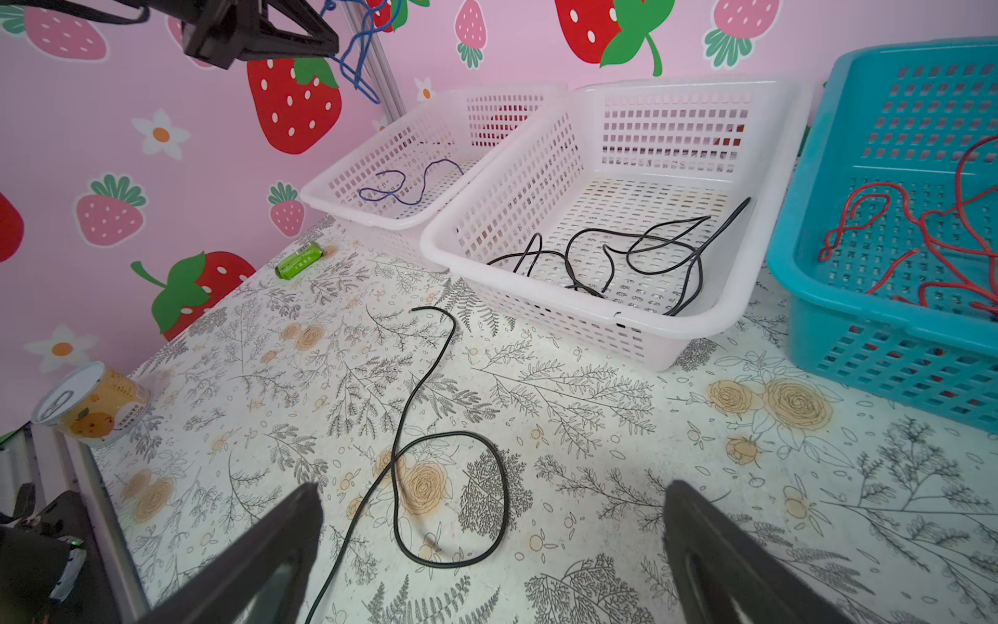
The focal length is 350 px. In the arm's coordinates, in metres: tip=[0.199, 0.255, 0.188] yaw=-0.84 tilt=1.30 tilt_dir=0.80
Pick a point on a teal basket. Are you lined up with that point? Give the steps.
Teal basket: pixel (885, 349)
Spot straight below the gripper: (564, 614)
Offset right in the picture ≈ 0.209 m
Offset up in the picture ≈ 0.094 m
Picture right, in the arm's axes = (cos(yaw), sin(yaw)) = (cos(-0.84), sin(-0.84)) = (0.667, -0.745)
Picture up, in the arm's axes = (-sin(yaw), cos(yaw)) = (0.745, 0.667)
Move = offset right * picture right + offset up * picture up = 0.209 * (0.667, -0.745) + 0.094 * (0.745, 0.667) = (0.209, -0.093) m
New position = tip + move = (0.199, 0.255) + (0.209, -0.093) = (0.408, 0.162) m
Length of the move = sqrt(0.209^2 + (-0.093)^2) = 0.229 m
Lined up (within 0.02 m)? 0.229 >= 0.02, so no
